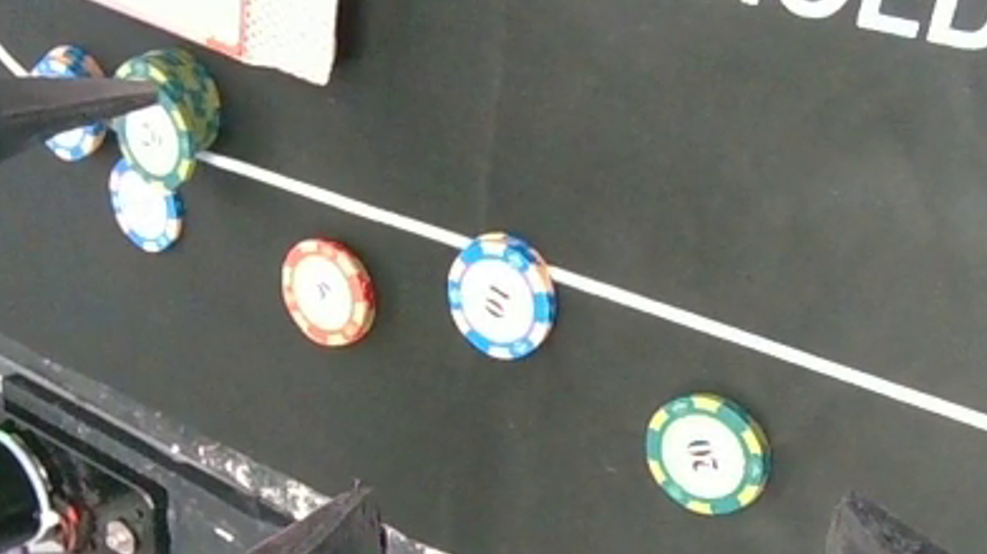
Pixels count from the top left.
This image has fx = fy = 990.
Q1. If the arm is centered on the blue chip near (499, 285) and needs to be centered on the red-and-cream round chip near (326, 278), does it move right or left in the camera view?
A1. left

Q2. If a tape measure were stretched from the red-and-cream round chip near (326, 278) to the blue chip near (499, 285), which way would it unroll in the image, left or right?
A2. right

